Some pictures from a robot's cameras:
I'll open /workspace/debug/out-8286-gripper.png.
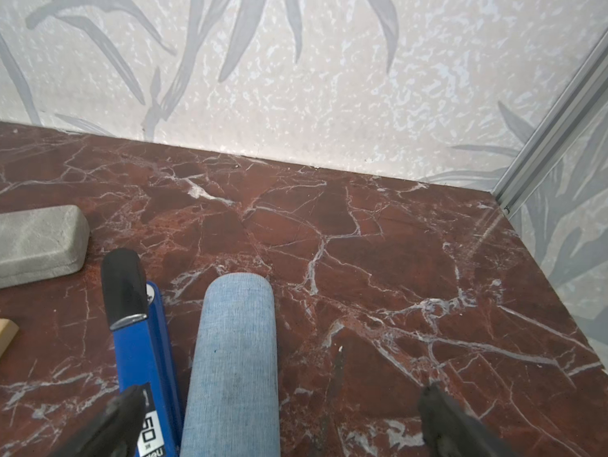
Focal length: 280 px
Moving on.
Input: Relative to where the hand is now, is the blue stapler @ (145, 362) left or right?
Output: Left.
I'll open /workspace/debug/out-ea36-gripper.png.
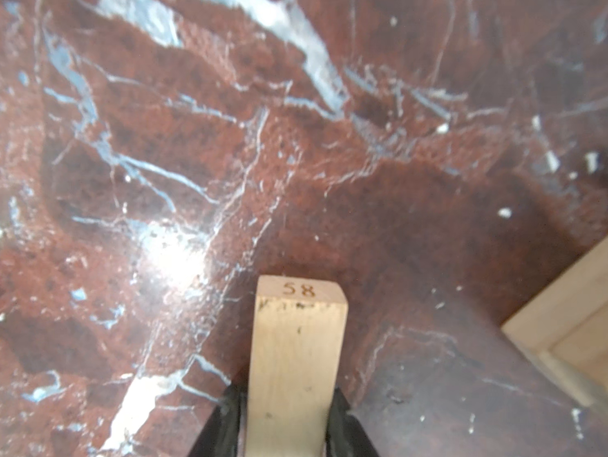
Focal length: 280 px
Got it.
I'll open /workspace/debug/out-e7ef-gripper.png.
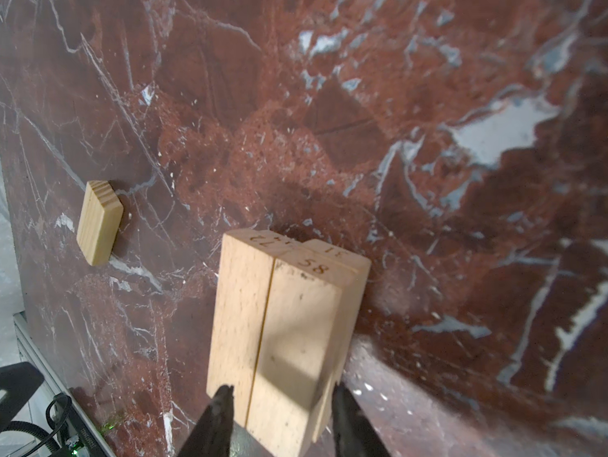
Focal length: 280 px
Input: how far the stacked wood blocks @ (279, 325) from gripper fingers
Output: 2.3 cm.
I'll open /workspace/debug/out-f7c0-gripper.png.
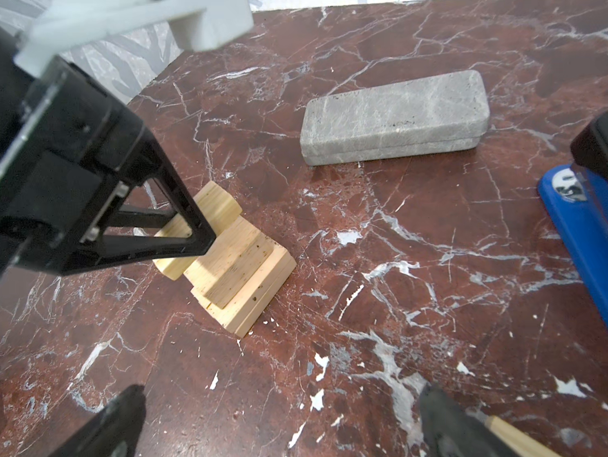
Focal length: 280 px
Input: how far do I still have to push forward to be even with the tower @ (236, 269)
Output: 11.4 cm.
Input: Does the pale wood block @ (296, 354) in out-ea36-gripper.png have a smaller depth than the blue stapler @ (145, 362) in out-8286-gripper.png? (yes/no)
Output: Yes.
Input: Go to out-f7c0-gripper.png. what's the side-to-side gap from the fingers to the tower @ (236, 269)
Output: Left 2.9 cm.
